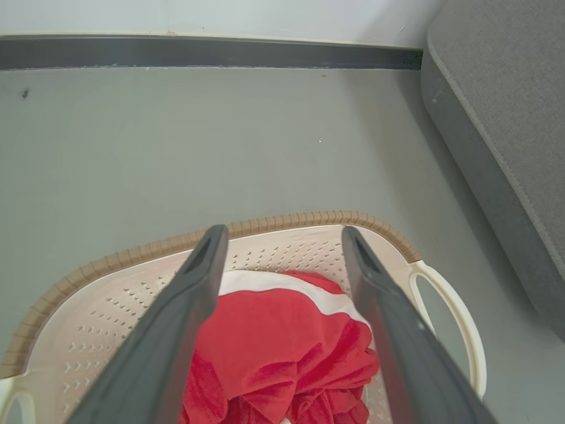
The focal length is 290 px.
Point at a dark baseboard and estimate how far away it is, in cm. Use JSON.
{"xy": [2, 53], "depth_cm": 34.9}
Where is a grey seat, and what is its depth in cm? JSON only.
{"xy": [541, 65], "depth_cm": 30.6}
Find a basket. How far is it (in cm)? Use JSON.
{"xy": [77, 323], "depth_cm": 18.9}
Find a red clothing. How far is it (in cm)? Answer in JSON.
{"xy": [284, 360], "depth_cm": 21.7}
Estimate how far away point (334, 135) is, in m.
0.46
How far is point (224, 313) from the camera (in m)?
0.25
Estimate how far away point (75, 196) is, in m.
0.33
